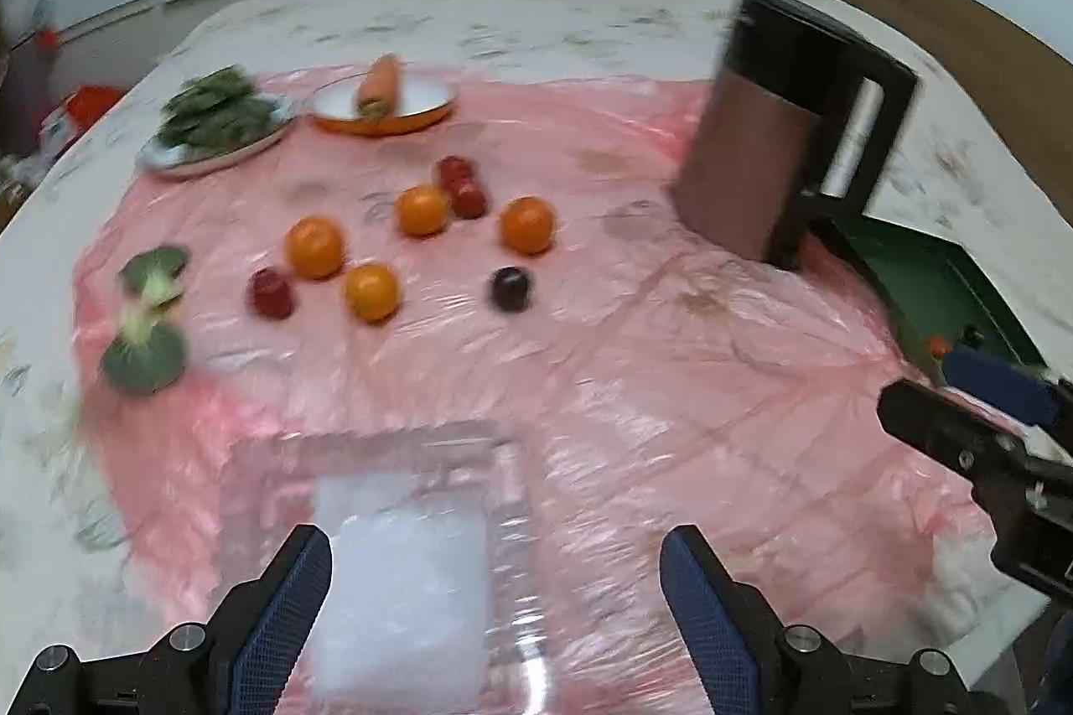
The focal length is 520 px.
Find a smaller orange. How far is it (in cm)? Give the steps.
Pixel: (369, 285)
Edge pixels: (347, 301), (398, 284)
Size in pixels = sqrt((398 - 347)^2 + (301 - 284)^2) = 54 px
Real size ≈ 3.4 cm
Distance from the camera = focal length * real size / size in pixels = 520 * 3.4 / 54 = 32.7 cm
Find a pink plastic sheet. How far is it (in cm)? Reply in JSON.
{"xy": [671, 380], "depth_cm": 29.7}
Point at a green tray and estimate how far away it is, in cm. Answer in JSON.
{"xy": [923, 297], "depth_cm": 41.2}
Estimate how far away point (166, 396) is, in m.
0.270
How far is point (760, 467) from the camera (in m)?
0.255
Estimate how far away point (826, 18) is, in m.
0.260
